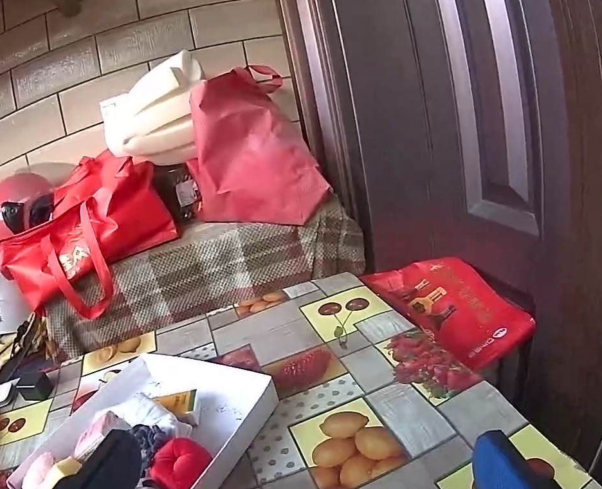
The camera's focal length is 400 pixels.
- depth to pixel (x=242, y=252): 31.4 in
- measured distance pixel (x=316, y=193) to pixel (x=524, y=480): 28.0 in
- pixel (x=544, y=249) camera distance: 22.7 in
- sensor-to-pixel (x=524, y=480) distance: 2.9 in
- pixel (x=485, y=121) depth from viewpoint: 25.6 in
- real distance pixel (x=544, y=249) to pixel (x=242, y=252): 22.3 in
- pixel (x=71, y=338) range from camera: 30.0 in
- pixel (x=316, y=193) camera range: 30.2 in
